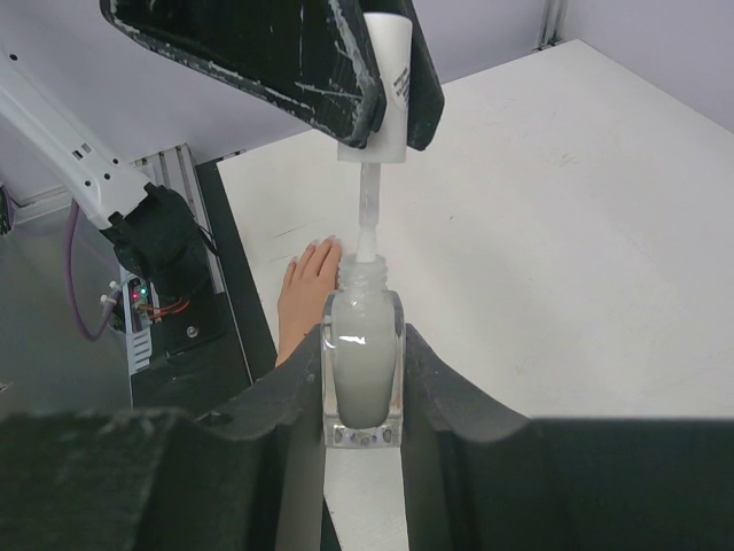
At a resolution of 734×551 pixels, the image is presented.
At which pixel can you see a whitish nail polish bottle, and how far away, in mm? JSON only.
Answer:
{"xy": [364, 362], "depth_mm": 112}

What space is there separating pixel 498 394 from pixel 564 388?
66mm

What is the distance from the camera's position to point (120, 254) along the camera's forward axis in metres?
0.48

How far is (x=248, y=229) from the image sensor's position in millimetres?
635

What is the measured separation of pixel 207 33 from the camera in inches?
4.62

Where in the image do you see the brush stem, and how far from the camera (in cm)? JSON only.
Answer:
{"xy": [367, 211], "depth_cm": 10.8}

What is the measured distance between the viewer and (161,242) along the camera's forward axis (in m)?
0.47

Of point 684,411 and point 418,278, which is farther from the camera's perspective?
point 418,278

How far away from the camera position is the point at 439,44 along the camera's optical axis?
32.73 inches

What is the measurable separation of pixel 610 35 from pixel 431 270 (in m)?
0.58

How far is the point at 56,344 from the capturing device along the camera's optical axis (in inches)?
21.55

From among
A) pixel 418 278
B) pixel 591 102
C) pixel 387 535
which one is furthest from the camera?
pixel 591 102

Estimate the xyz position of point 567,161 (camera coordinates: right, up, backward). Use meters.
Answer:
(0.288, 0.173, -0.644)

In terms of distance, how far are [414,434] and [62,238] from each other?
2.457 ft

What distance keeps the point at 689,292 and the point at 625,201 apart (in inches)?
5.88

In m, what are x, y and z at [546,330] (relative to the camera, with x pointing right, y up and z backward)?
(0.195, -0.054, -0.489)

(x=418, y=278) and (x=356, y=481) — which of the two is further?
(x=418, y=278)

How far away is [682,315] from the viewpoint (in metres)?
0.48

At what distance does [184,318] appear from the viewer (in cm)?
53.8
